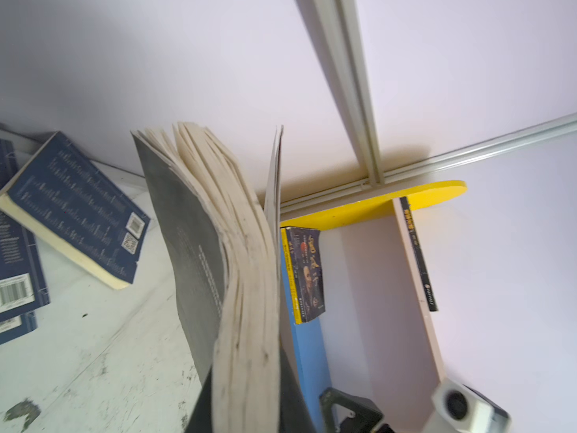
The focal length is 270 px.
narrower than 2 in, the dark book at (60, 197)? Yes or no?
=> no
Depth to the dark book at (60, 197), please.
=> 33.3 cm
